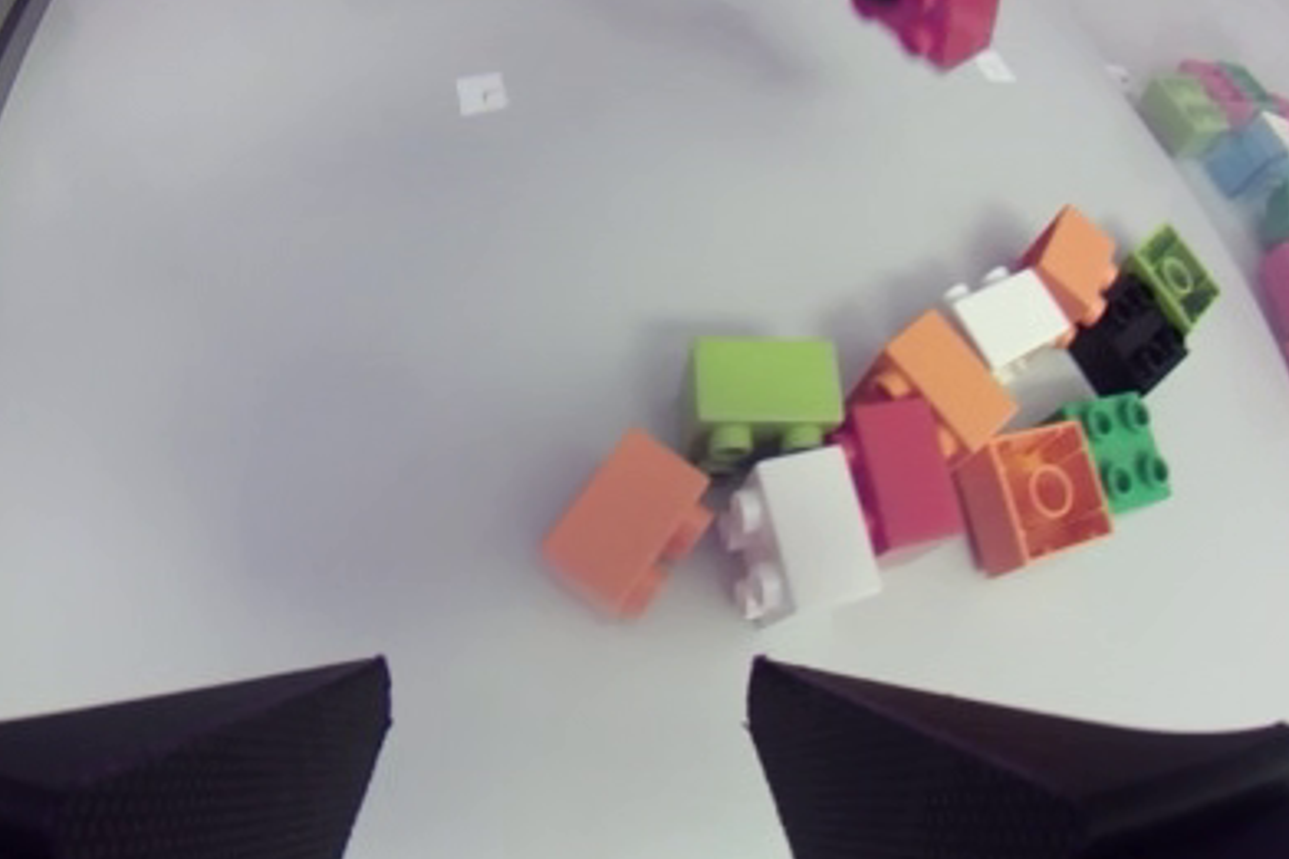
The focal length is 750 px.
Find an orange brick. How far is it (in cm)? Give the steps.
Pixel: (632, 521)
Opposite edges: (579, 593), (683, 457)
Size in the image = √((683 − 579)² + (593 − 457)²) = 171 px
True size ≈ 3.4 cm
Distance from the camera = focal length × true size / size in the image = 750 × 3.4 / 171 = 14.9 cm
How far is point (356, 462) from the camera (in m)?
0.18
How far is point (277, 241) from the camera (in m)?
0.20
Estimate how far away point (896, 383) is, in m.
0.16
